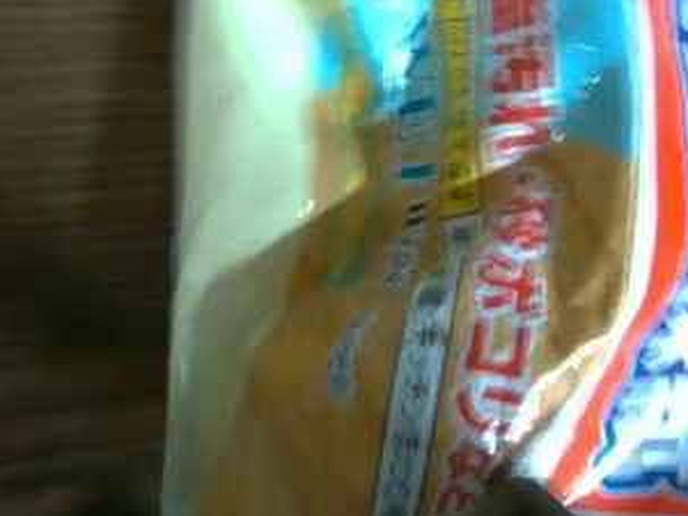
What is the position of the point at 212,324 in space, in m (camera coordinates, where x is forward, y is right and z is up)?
(0.100, -0.018, -0.009)

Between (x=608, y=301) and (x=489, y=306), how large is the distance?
1.8 cm

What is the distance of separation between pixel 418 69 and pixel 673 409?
0.059 metres

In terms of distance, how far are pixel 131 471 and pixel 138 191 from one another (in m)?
0.040

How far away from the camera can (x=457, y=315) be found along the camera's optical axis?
9.3cm

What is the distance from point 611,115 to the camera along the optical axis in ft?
0.333

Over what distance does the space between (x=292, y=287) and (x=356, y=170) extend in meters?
0.018

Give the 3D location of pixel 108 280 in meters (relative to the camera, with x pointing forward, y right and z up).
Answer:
(0.103, -0.033, -0.003)

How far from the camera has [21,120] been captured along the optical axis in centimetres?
9.6

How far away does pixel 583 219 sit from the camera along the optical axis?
9.9 cm

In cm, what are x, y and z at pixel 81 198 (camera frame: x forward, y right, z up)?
(10.0, -3.6, 0.8)

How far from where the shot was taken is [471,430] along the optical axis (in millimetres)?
91

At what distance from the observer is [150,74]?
102 millimetres

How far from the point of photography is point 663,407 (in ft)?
0.344

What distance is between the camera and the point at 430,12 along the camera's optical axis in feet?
0.336

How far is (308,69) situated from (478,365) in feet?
0.150

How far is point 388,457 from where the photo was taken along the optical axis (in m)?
0.090

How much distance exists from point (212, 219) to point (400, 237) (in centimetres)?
2.6
